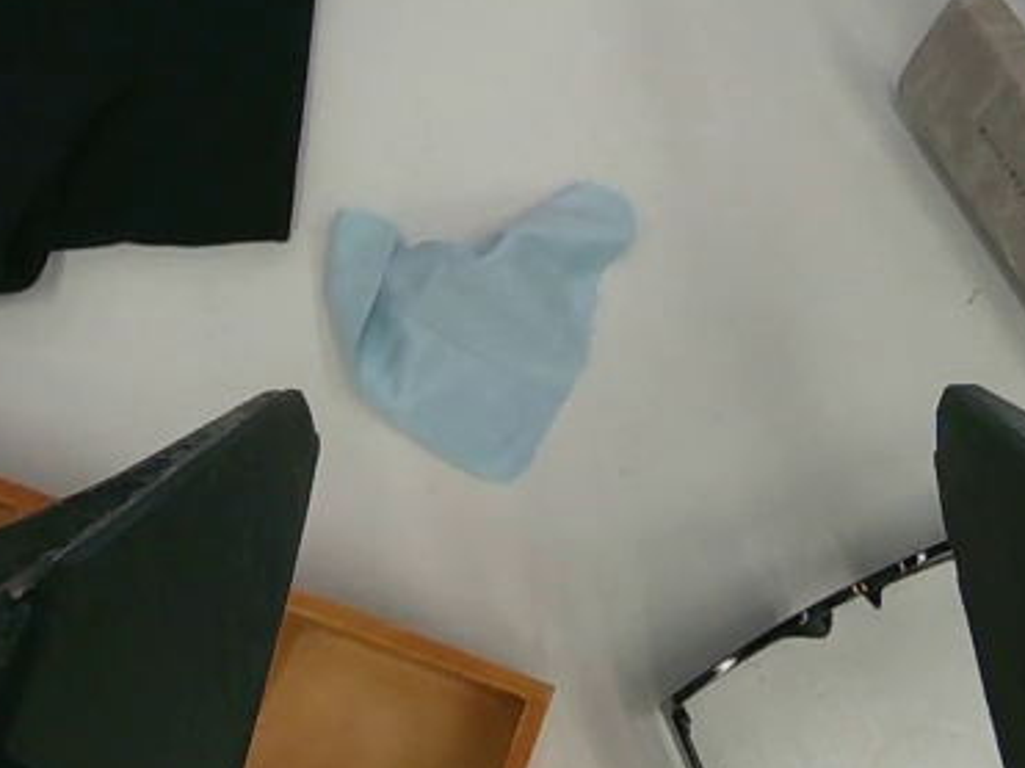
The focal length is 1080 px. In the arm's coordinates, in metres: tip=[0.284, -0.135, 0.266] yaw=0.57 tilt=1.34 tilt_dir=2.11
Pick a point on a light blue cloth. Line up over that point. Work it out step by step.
Light blue cloth: at (462, 335)
Going straight down, the gripper lands at: (536, 645)
Error right in the image ≈ -0.031 m
Error up in the image ≈ 0.109 m
Image right, in the arm's axes = (cos(yaw), sin(yaw)) = (cos(0.57), sin(0.57)) = (0.842, 0.540)
Image up, in the arm's axes = (-sin(yaw), cos(yaw)) = (-0.540, 0.842)
Move = error right · image right + error up · image up = -0.031 · (0.842, 0.540) + 0.109 · (-0.540, 0.842) = (-0.085, 0.075) m
Target = tip + move = (0.284, -0.135) + (-0.085, 0.075) = (0.199, -0.060) m
Length of the move = √((-0.085)² + 0.075²) = 0.113 m
Lined up before the move (within 0.02 m)? 0.113 ≥ 0.02, so no
